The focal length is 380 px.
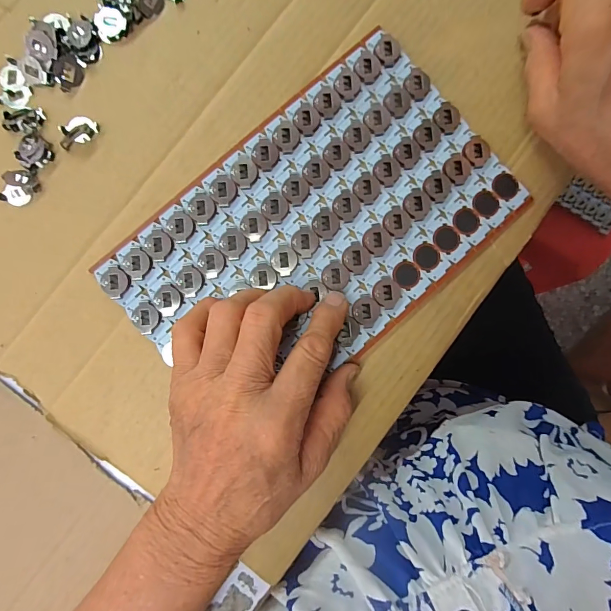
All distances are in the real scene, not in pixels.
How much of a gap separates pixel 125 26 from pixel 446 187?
236 millimetres

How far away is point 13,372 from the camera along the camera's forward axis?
0.239 meters

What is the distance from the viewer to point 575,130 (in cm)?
20.3

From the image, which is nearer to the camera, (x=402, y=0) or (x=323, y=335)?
(x=323, y=335)

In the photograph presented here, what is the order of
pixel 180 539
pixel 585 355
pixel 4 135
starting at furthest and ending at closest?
1. pixel 585 355
2. pixel 4 135
3. pixel 180 539

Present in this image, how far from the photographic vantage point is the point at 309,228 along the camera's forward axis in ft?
0.801

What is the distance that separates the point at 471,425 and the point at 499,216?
14.9 cm

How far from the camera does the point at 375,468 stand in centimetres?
27.2

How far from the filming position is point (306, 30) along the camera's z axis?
25.6cm

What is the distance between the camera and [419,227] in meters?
0.248

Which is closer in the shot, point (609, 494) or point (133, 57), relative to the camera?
point (609, 494)

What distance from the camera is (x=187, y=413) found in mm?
195

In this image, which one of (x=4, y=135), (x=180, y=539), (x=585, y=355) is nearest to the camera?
(x=180, y=539)

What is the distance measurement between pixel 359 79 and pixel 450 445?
10.05 inches

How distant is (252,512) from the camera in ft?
0.636

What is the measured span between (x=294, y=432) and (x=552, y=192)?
9.17 inches

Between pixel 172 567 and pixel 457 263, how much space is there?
0.240 meters

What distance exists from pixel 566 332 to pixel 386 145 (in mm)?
1088

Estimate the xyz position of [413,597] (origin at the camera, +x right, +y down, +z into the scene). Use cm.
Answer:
(5.6, 15.0, 19.3)

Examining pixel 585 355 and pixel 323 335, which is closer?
pixel 323 335

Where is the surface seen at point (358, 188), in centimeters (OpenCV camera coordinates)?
(3.5, -7.6, 24.5)

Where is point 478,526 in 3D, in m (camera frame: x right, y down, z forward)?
(0.097, 0.124, 0.210)

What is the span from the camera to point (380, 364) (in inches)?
9.71
